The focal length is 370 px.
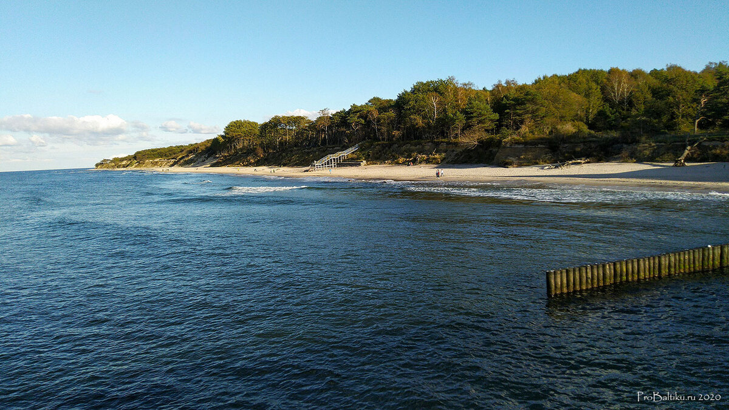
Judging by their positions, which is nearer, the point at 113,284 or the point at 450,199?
the point at 113,284

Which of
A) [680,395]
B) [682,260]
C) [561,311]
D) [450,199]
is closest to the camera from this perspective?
[680,395]

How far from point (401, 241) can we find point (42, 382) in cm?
1579

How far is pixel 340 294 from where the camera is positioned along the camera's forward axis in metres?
13.3

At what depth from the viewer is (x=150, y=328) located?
11.4 meters

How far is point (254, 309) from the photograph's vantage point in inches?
485

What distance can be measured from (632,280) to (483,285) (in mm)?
5251

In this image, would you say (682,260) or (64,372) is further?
(682,260)

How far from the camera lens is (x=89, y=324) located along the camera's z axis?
39.0 ft

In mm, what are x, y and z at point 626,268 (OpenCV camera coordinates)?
(9339, 2256, 13195)

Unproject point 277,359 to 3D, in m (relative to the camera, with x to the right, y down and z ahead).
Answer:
(-2.17, 3.86, 9.24)

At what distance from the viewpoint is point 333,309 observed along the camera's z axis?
12.0m

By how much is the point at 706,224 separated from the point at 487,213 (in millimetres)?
12088

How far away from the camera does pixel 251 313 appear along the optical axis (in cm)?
1199

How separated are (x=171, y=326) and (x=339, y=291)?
555cm

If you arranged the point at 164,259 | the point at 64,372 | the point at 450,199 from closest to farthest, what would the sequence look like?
the point at 64,372 < the point at 164,259 < the point at 450,199

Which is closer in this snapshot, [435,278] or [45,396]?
[45,396]

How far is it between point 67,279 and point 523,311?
18.9m

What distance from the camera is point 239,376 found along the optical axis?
859 cm

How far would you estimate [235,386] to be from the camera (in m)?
8.24

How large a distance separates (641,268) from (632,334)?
4.81 m

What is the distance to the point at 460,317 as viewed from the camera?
36.6 ft

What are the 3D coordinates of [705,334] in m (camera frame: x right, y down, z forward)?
(8.86, 3.36, 9.59)
